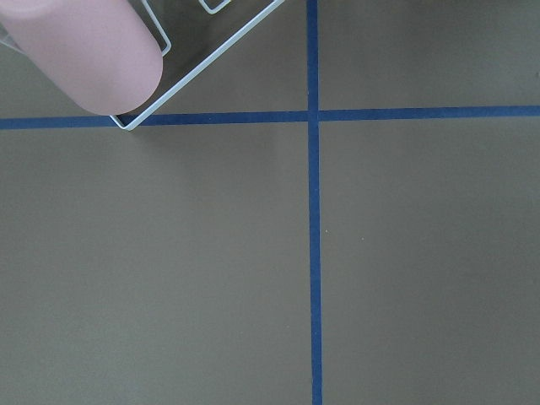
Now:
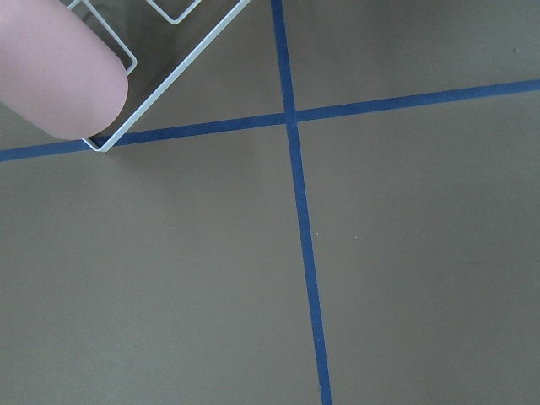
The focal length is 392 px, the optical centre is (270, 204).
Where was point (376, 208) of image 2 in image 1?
[386, 213]
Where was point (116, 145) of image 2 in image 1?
[141, 125]
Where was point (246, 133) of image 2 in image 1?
[269, 127]
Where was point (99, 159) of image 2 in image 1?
[124, 136]
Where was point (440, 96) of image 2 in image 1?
[460, 111]
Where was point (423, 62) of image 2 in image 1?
[447, 77]
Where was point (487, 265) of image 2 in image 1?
[486, 279]
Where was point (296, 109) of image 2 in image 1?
[319, 108]
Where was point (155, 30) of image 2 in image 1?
[192, 17]
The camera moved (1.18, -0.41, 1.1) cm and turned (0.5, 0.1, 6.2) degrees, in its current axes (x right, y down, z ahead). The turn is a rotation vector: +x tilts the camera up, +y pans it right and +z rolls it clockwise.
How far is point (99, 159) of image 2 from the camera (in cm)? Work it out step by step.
Match in image 1: (124, 136)
Lens distortion: small
Without the rotation = (124, 136) rotated by (-0.5, -0.1, -6.2) degrees = (117, 156)
Disparity in x = 117 - 99 = 18 px
Pixels from centre = 117 - 270 = -153 px
Depth = (focal length * move right - pixels from centre * move ahead) / disparity = (392 * 1.18 - (-153) * 1.1) / 18 = (462.56 - (-168.3)) / 18 = 630.86 / 18 = 35.0 cm
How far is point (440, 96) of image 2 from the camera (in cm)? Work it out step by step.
Match in image 1: (460, 111)
Lens distortion: small
Without the rotation = (460, 111) rotated by (-0.5, -0.1, -6.2) degrees = (448, 95)
Disparity in x = 448 - 440 = 8 px, too small to triangulate
Depth ≈ 34.8 cm
